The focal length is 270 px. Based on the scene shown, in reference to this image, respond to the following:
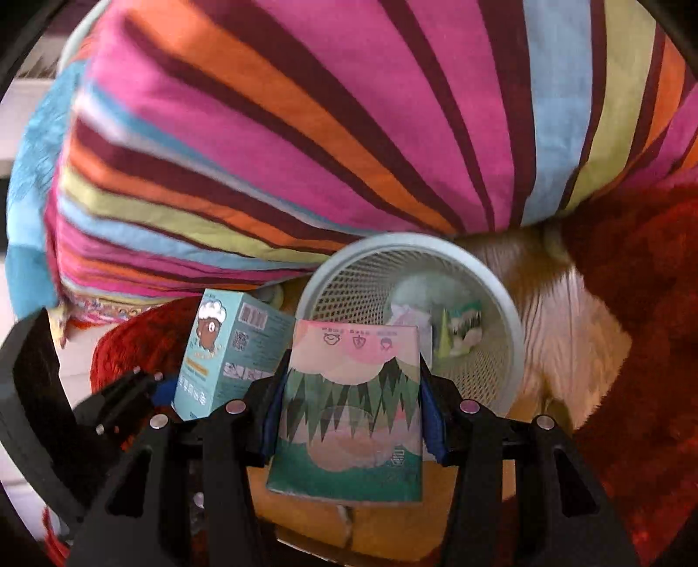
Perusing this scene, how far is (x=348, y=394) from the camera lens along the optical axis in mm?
89

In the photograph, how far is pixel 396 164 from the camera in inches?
4.79

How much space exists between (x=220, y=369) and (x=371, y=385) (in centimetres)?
8.2

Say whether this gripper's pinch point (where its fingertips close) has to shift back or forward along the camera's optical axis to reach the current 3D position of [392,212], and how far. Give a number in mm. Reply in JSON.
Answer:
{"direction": "forward", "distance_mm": 54}

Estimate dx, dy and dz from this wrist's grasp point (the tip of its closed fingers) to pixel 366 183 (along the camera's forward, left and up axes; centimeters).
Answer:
(1.0, -0.6, 9.3)

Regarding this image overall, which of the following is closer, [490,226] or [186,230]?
[186,230]

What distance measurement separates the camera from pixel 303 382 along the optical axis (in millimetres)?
91

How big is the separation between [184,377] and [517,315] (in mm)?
261

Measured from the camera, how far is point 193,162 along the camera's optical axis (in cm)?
9.8

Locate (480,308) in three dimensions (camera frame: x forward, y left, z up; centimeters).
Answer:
(37.4, -19.4, -3.2)

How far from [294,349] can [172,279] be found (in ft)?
0.813

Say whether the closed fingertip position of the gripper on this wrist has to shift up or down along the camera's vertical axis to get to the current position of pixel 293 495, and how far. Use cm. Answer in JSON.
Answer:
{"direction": "down", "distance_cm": 3.4}

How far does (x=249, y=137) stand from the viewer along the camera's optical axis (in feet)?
0.301

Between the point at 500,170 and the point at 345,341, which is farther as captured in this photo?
the point at 500,170

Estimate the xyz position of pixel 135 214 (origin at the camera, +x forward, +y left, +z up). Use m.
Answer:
(0.127, 0.143, 0.048)

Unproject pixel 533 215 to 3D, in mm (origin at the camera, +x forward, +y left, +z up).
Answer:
(208, -173, 69)

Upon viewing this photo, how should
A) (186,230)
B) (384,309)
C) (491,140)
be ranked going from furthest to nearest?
1. (384,309)
2. (186,230)
3. (491,140)

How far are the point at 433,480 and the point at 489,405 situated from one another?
0.407 m

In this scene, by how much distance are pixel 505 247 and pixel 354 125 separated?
405 mm

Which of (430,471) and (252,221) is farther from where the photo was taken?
(430,471)

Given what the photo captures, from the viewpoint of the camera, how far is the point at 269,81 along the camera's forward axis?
65 mm

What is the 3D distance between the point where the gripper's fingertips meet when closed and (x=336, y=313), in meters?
0.224

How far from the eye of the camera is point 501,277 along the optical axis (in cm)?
40.9

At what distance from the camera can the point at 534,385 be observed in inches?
15.15

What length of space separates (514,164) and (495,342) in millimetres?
232

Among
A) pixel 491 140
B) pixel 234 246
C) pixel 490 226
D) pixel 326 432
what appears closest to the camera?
pixel 326 432

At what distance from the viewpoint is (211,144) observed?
0.294 ft
